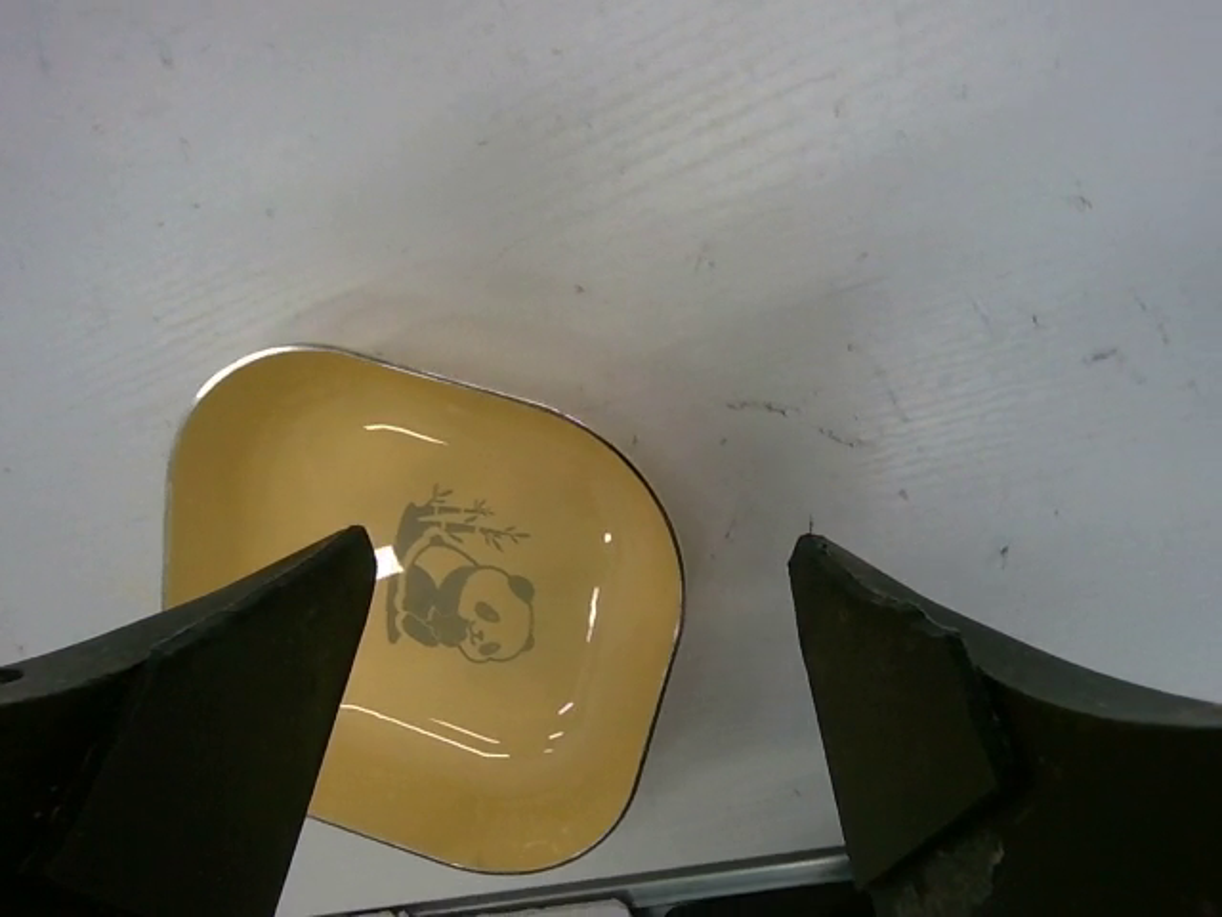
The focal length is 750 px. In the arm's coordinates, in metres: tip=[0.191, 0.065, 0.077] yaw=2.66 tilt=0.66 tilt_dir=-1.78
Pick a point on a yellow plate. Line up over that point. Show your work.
Yellow plate: at (493, 726)
Spot straight below the gripper: (635, 476)
Error right in the picture ≈ -0.046 m
Error up in the picture ≈ -0.087 m
Picture right, in the arm's axes = (cos(yaw), sin(yaw)) = (cos(2.66), sin(2.66)) = (-0.886, 0.463)
Picture up, in the arm's axes = (-sin(yaw), cos(yaw)) = (-0.463, -0.886)
Move = error right × picture right + error up × picture up = -0.046 × (-0.886, 0.463) + (-0.087) × (-0.463, -0.886) = (0.081, 0.056) m
New position = tip + move = (0.191, 0.065) + (0.081, 0.056) = (0.272, 0.121) m
Distance to move = √(0.081² + 0.056²) = 0.098 m
Lined up before moving (within 0.02 m)? 0.098 ≥ 0.02, so no
